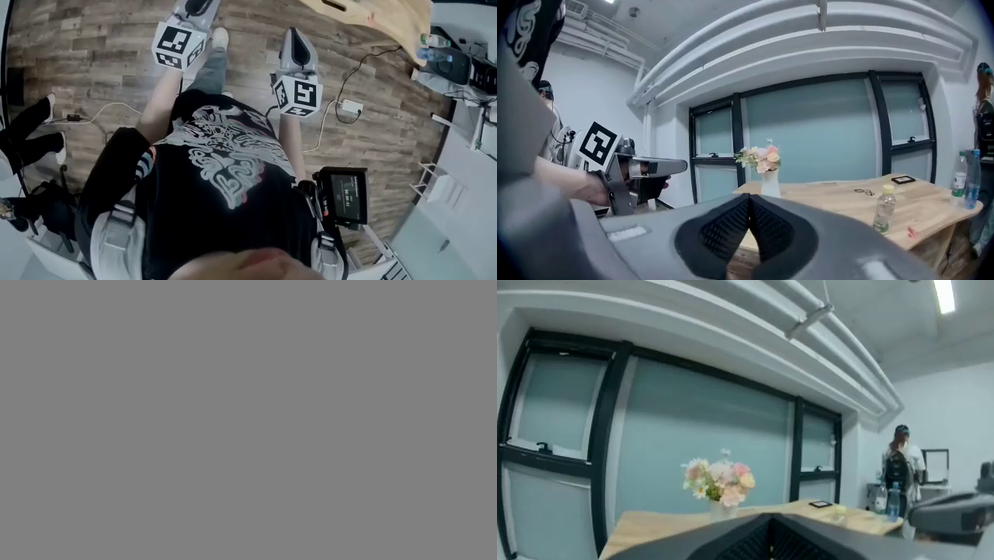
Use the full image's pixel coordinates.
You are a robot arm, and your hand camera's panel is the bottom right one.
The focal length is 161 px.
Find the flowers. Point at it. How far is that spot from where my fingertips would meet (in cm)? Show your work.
Where the fingertips would meet: pixel (779, 511), depth ~ 11.0 cm
Flowers: pixel (717, 479), depth ~ 36.0 cm
Ahead = object depth - fingertip depth = 36.0 - 11.0 = 25.0 cm
Right of the fingertips ~ -12.5 cm
Down from the fingertips ~ 4.5 cm
Straight-line distance = sqrt(ahead**2 + right**2 + down**2) = sqrt(25.0**2 + (-12.5)**2 + 4.5**2) = 28.3 cm
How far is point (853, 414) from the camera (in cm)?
220.9
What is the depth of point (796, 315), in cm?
97.2
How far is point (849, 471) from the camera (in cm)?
212.0
